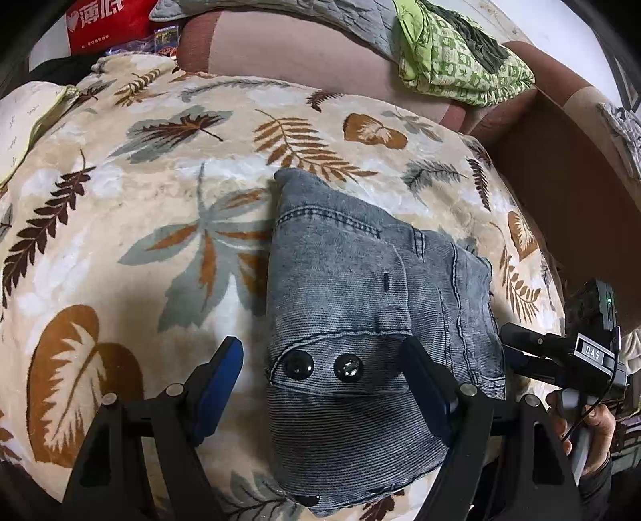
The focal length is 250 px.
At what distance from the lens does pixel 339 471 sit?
0.088 meters

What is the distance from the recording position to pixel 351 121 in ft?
1.196

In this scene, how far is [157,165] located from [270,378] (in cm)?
23.4

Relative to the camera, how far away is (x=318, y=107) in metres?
0.358

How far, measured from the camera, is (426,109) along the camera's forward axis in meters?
0.512

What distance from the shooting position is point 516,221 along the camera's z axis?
1.351ft

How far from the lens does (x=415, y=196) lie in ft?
0.983

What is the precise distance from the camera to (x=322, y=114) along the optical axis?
13.67 inches

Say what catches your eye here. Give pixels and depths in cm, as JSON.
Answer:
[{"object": "leaf-print blanket", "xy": [160, 168], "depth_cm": 19.7}, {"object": "pants", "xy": [361, 321], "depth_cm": 12.8}]

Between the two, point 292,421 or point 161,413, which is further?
point 292,421

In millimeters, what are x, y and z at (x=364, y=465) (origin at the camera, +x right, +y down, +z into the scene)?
(21, 89, 90)

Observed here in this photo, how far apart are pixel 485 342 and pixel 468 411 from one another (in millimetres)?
162

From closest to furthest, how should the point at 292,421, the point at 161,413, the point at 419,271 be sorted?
the point at 161,413
the point at 292,421
the point at 419,271

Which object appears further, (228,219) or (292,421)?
(228,219)

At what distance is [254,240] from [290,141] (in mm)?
166

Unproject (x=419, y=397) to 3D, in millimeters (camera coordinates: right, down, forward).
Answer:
(38, 47, 81)

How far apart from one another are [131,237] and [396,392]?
0.223 metres

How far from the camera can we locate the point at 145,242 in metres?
0.164
